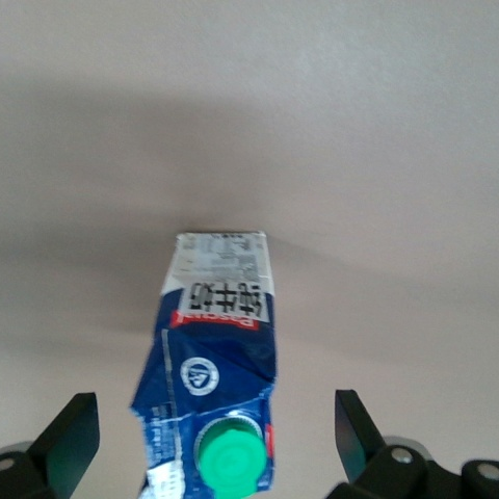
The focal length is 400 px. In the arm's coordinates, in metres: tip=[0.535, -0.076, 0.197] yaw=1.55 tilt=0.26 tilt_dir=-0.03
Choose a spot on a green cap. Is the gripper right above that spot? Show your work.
Green cap: pixel (231, 451)
Going straight down, the gripper lands at: (220, 344)
Error right in the picture ≈ 0.005 m
Error up in the picture ≈ -0.030 m
Picture right, in the arm's axes = (cos(yaw), sin(yaw)) = (cos(1.55), sin(1.55)) = (0.021, 1.000)
Picture up, in the arm's axes = (-sin(yaw), cos(yaw)) = (-1.000, 0.021)
Move = error right × picture right + error up × picture up = 0.005 × (0.021, 1.000) + (-0.030) × (-1.000, 0.021) = (0.030, 0.004) m
Goal = tip + move = (0.535, -0.076) + (0.030, 0.004) = (0.565, -0.072) m
Distance to move = √(0.030² + 0.004²) = 0.030 m
Lined up (within 0.02 m)? 0.030 ≥ 0.02, so no
